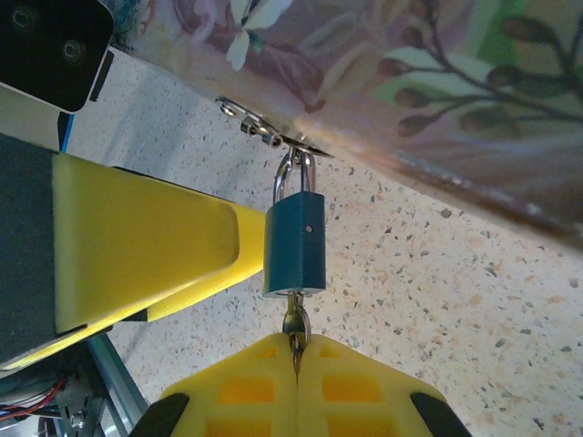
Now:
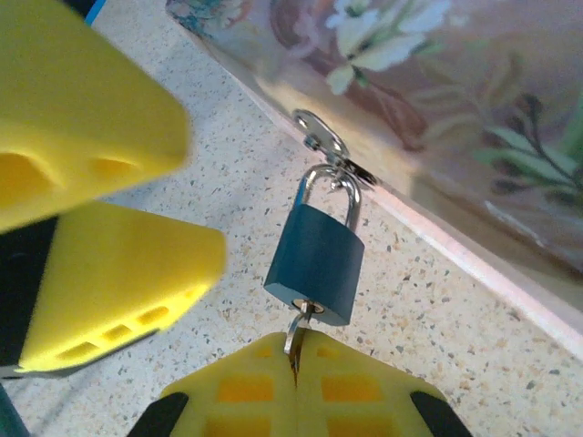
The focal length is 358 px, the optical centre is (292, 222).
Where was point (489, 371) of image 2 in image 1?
[461, 327]
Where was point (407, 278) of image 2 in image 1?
[389, 230]
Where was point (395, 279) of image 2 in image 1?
[378, 232]
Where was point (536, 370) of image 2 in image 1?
[507, 329]
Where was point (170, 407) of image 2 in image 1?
on the gripper
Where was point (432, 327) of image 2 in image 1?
[410, 281]
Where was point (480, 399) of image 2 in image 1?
[450, 353]
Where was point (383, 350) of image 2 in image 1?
[366, 303]
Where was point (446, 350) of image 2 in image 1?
[422, 304]
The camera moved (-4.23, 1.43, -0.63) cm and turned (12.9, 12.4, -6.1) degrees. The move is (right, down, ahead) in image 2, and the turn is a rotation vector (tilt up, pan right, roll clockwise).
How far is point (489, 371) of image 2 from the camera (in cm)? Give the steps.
Match in image 1: (461, 327)
Lens distortion: small
With the camera's turn undone = (461, 327) rotated by (-12.9, -12.4, 6.1) degrees = (369, 425)
Disparity in x = 369 − 489 = -120 px
Pixels from centre = 369 − 292 = 77 px
Depth = (focal length × move right − pixels from centre × move ahead) / disparity = (358 × (-4.23) − 77 × (-0.63)) / (-120) = (-1514.34 − (-48.51)) / (-120) = -1465.83 / (-120) = 12.2 cm
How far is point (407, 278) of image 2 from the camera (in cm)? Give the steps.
Match in image 1: (389, 230)
Lens distortion: small
With the camera's turn undone = (389, 230) rotated by (-12.9, -12.4, 6.1) degrees = (305, 317)
Disparity in x = 305 − 407 = -102 px
Pixels from centre = 305 − 292 = 13 px
Depth = (focal length × move right − pixels from centre × move ahead) / disparity = (358 × (-4.23) − 13 × (-0.63)) / (-102) = (-1514.34 − (-8.19)) / (-102) = -1506.15 / (-102) = 14.8 cm
